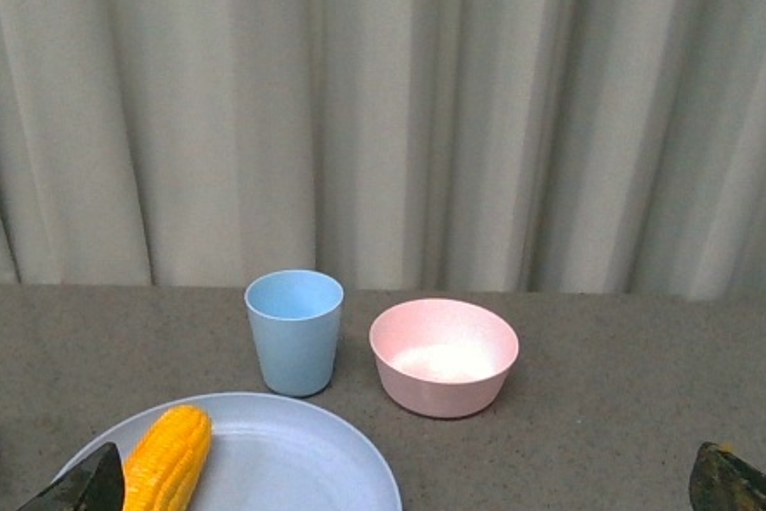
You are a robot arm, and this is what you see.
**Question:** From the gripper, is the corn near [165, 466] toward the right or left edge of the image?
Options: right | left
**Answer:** left

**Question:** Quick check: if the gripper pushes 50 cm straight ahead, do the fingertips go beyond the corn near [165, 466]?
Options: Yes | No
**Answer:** Yes

